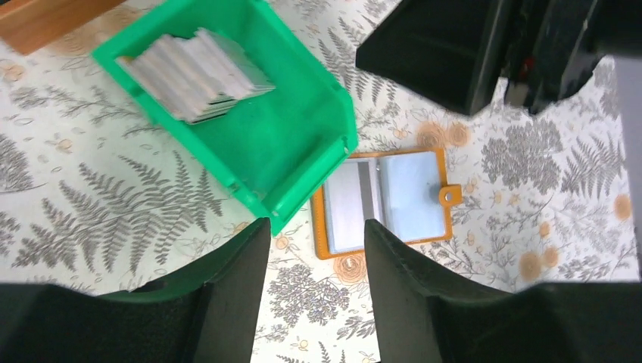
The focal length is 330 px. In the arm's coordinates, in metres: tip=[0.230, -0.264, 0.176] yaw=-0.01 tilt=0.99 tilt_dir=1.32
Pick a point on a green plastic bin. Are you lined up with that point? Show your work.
Green plastic bin: at (272, 147)
Where the gripper would land if lowered straight down: (258, 217)
Gap right in the image ≈ 0.012 m
Gap up in the image ≈ 0.067 m
Image right, in the arm's axes = (cos(yaw), sin(yaw)) = (cos(-0.01), sin(-0.01)) = (1.000, -0.010)
Image up, in the arm's axes = (-sin(yaw), cos(yaw)) = (0.010, 1.000)
Move = gap right × image right + gap up × image up = 0.012 × (1.000, -0.010) + 0.067 × (0.010, 1.000) = (0.013, 0.067) m
Target = tip + move = (0.230, -0.264) + (0.013, 0.067) = (0.243, -0.197) m
Distance to move = √(0.013² + 0.067²) = 0.068 m
Lined up (within 0.02 m)? 0.068 ≥ 0.02, so no
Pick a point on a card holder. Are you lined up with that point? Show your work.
Card holder: at (388, 187)
Where the gripper would land if lowered straight down: (258, 217)
Gap right in the image ≈ 0.138 m
Gap up in the image ≈ 0.032 m
Image right, in the arm's axes = (cos(yaw), sin(yaw)) = (cos(-0.01), sin(-0.01)) = (1.000, -0.010)
Image up, in the arm's axes = (-sin(yaw), cos(yaw)) = (0.010, 1.000)
Move = gap right × image right + gap up × image up = 0.138 × (1.000, -0.010) + 0.032 × (0.010, 1.000) = (0.138, 0.031) m
Target = tip + move = (0.230, -0.264) + (0.138, 0.031) = (0.368, -0.233) m
Distance to move = √(0.138² + 0.031²) = 0.141 m
Lined up (within 0.02 m)? 0.141 ≥ 0.02, so no
